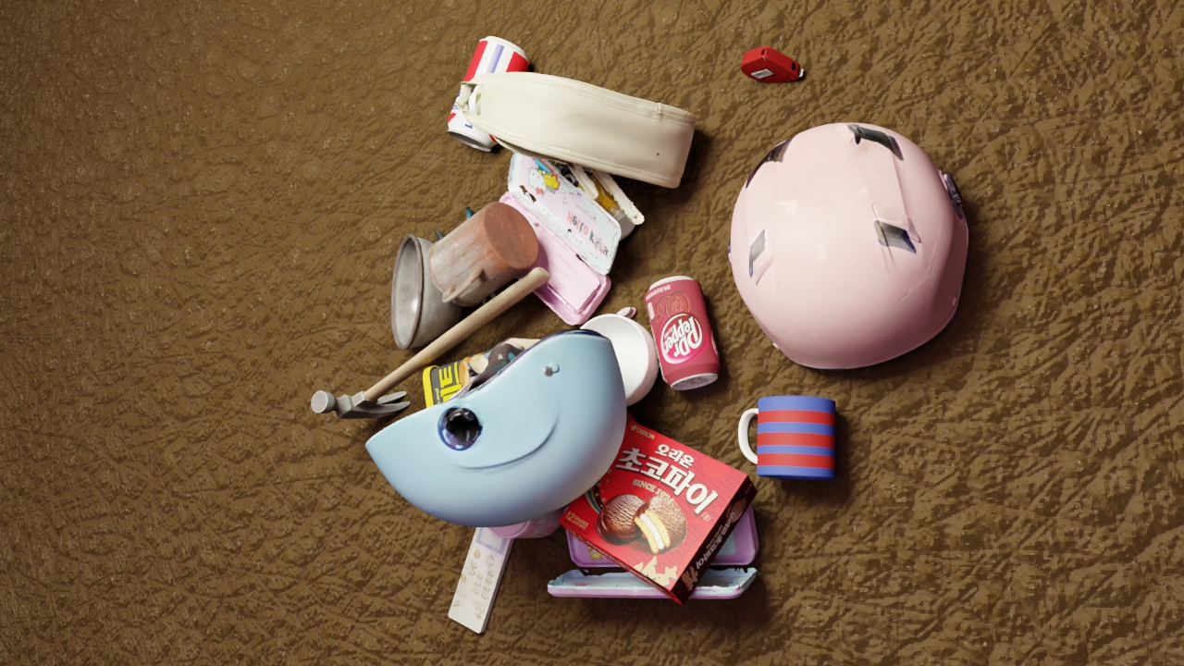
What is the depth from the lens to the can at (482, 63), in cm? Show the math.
Edge pixels: (508, 40), (464, 144)
True size across the view ≈ 14.7 cm
Apparent size = √((508 − 464)² + (144 − 40)²) = 113 px
Focal length ≈ 850 px
Distance = focal length × true size / apparent size = 850 × 14.7 / 113 = 110.6 cm
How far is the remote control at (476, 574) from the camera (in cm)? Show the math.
Edge pixels: (494, 533), (464, 627)
True size across the view ≈ 11.7 cm
Apparent size = √((494 − 464)² + (627 − 533)²) = 99 px
Distance = focal length × true size / apparent size = 850 × 11.7 / 99 = 100.5 cm
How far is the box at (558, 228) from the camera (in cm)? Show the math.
Edge pixels: (501, 197), (608, 291)
True size across the view ≈ 17.2 cm
Apparent size = √((608 − 501)² + (291 − 197)²) = 142 px
Distance = focal length × true size / apparent size = 850 × 17.2 / 142 = 103.0 cm
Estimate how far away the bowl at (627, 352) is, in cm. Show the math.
Edge pixels: (594, 316), (643, 398)
True size across the view ≈ 10.7 cm
Apparent size = √((643 − 594)² + (398 − 316)²) = 96 px
Distance = focal length × true size / apparent size = 850 × 10.7 / 96 = 94.7 cm
